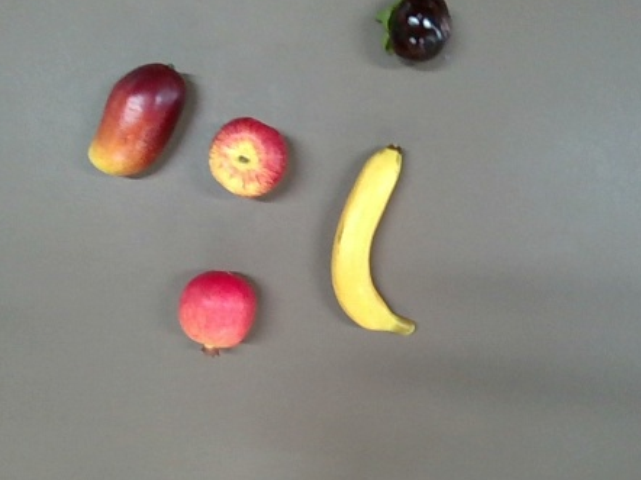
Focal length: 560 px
(1) Starting at the plain red round fruit @ (219, 298) and applying the offset to the yellow curved banana twice, on which side of the yellow curved banana do you land, right or left?
Solution: right
(2) If the apple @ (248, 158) were moved slightly rightward in the frame, would it get farther from the yellow curved banana in the image?
Solution: no
(3) If a divider were set up midway between the apple and the dark fruit @ (419, 25), which compartment would the apple end up in, from the camera's view: left or right?
Solution: left
(4) In a mirror-image copy of this picture, where would the dark fruit @ (419, 25) be relative to the plain red round fruit @ (219, 298): right or left?
Solution: left
(5) Suppose you tipped the photo onto its side so its top edge faced right. Which of the apple or the plain red round fruit @ (219, 298) would sit nearer the left edge?
Solution: the plain red round fruit
